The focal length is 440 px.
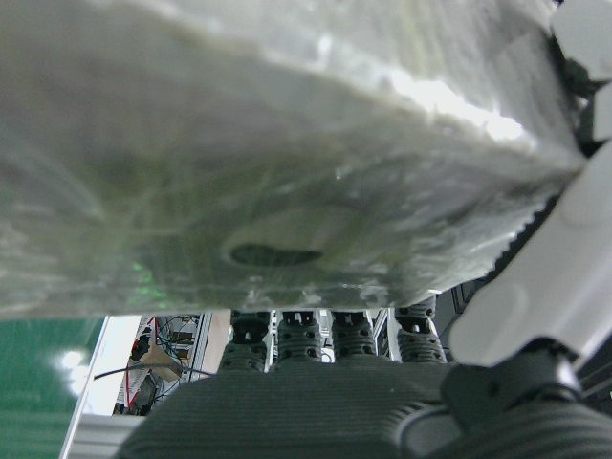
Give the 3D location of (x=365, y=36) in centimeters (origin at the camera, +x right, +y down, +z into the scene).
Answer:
(0.8, -2.8, 6.4)

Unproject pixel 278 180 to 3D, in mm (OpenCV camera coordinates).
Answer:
(-5, -9, 75)

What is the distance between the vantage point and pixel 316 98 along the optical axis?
0.06m

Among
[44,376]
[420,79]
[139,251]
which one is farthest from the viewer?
[44,376]

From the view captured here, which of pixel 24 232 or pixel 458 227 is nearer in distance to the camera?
pixel 24 232

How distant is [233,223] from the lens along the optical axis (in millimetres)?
84

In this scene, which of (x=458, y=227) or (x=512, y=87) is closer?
(x=512, y=87)

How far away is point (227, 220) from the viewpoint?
0.08 metres

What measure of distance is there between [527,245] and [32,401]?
336 mm

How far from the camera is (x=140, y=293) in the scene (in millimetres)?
103

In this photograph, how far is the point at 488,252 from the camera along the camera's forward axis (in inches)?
4.64

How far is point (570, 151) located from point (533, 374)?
39 mm

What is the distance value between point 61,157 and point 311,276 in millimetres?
64

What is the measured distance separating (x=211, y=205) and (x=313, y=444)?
1.71 inches

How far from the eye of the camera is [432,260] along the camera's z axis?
0.12 meters

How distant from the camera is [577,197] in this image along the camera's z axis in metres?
0.07

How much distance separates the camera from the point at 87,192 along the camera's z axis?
70 millimetres

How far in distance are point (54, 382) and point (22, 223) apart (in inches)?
12.12

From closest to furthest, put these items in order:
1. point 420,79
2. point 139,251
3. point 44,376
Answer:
1. point 420,79
2. point 139,251
3. point 44,376

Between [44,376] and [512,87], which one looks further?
[44,376]

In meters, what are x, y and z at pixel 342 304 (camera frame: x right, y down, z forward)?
(0.011, 0.021, 0.132)

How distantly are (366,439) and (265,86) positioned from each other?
0.06 metres

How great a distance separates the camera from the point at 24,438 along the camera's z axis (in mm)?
291
